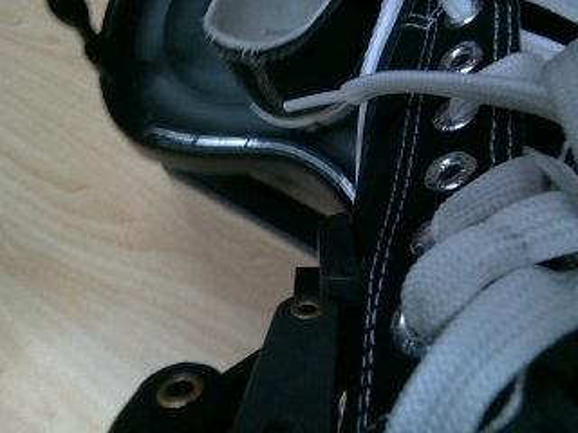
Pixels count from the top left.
1. Camera-wise, the surface at (9, 383) or the surface at (89, 49), which is closer?
The surface at (89, 49)
2. Give an estimate of the distance between the surface at (89, 49) and the surface at (569, 231). Report lengths in cm.
Roughly 22.8 cm
3. How far from the camera would you say the surface at (535, 226) is in cm?
Roughly 6.0 cm
4. Which one is deeper in the image, the surface at (526, 136) or the surface at (83, 168)?
The surface at (83, 168)
5. Quick one: depth of the surface at (288, 370) in cm?
Roughly 5.9 cm
